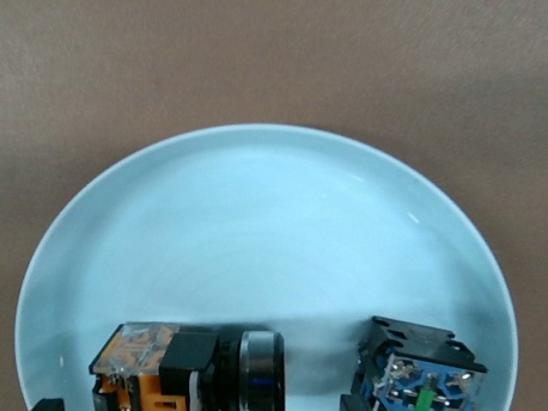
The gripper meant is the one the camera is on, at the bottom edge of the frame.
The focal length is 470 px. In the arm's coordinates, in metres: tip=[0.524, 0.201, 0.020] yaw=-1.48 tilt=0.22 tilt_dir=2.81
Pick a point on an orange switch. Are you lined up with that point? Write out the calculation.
Orange switch: at (189, 385)
Spot straight below the gripper: (205, 406)
Offset right in the image ≈ -0.004 m
Offset up in the image ≈ 0.014 m
Image right, in the arm's axes = (cos(yaw), sin(yaw)) = (cos(-1.48), sin(-1.48)) = (0.091, -0.996)
Image up, in the arm's axes = (-sin(yaw), cos(yaw)) = (0.996, 0.091)
Move = offset right × image right + offset up × image up = -0.004 × (0.091, -0.996) + 0.014 × (0.996, 0.091) = (0.014, 0.005) m
New position = tip + move = (0.524, 0.201) + (0.014, 0.005) = (0.538, 0.206) m
Distance to move = √(0.014² + 0.005²) = 0.015 m
Lined up (within 0.02 m)? 0.015 < 0.02, so yes
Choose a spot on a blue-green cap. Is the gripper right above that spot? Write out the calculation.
Blue-green cap: at (422, 387)
Spot straight below the gripper: (205, 406)
Offset right in the image ≈ 0.074 m
Offset up in the image ≈ 0.010 m
Image right, in the arm's axes = (cos(yaw), sin(yaw)) = (cos(-1.48), sin(-1.48)) = (0.091, -0.996)
Image up, in the arm's axes = (-sin(yaw), cos(yaw)) = (0.996, 0.091)
Move = offset right × image right + offset up × image up = 0.074 × (0.091, -0.996) + 0.010 × (0.996, 0.091) = (0.017, -0.073) m
New position = tip + move = (0.524, 0.201) + (0.017, -0.073) = (0.541, 0.128) m
Distance to move = √(0.017² + (-0.073)²) = 0.075 m
Lined up (within 0.02 m)? 0.075 ≥ 0.02, so no
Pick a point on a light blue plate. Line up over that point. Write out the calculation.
Light blue plate: at (255, 214)
Spot straight below the gripper: (205, 406)
Offset right in the image ≈ 0.017 m
Offset up in the image ≈ 0.064 m
Image right, in the arm's axes = (cos(yaw), sin(yaw)) = (cos(-1.48), sin(-1.48)) = (0.091, -0.996)
Image up, in the arm's axes = (-sin(yaw), cos(yaw)) = (0.996, 0.091)
Move = offset right × image right + offset up × image up = 0.017 × (0.091, -0.996) + 0.064 × (0.996, 0.091) = (0.065, -0.011) m
New position = tip + move = (0.524, 0.201) + (0.065, -0.011) = (0.589, 0.190) m
Distance to move = √(0.065² + (-0.011)²) = 0.066 m
Already lined up (within 0.02 m)? 0.066 ≥ 0.02, so no
